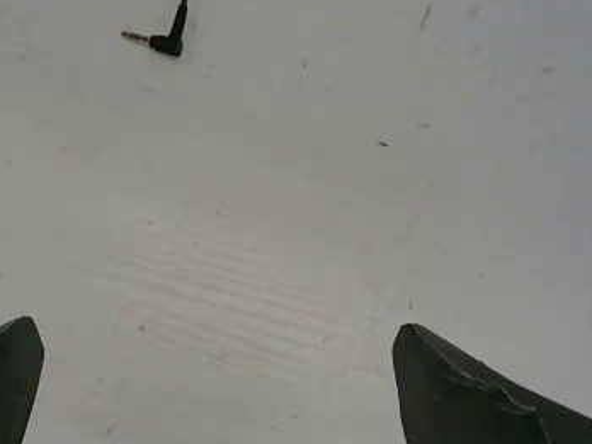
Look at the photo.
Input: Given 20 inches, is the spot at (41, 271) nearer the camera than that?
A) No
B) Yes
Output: B
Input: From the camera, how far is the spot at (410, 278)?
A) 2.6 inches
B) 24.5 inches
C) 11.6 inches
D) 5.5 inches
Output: C
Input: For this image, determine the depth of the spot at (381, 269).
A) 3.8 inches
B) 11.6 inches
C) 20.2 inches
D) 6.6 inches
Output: B
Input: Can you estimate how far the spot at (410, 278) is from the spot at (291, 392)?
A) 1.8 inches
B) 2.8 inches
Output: B
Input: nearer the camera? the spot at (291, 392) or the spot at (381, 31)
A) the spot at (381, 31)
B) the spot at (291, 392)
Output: B
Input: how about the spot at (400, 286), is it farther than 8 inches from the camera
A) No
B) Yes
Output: B
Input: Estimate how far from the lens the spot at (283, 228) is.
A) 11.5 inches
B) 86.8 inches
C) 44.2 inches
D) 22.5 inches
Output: A
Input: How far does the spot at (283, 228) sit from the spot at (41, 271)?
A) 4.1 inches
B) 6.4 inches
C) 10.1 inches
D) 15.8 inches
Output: A
